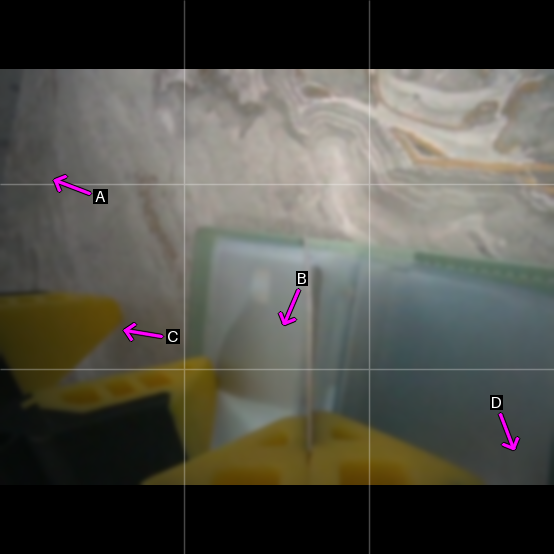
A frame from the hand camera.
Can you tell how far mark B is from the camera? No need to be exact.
~15 centimetres.
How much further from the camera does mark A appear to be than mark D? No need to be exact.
~26 centimetres.
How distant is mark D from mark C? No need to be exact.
~21 centimetres.
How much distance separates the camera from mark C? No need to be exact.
~25 centimetres.
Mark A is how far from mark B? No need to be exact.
~29 centimetres.
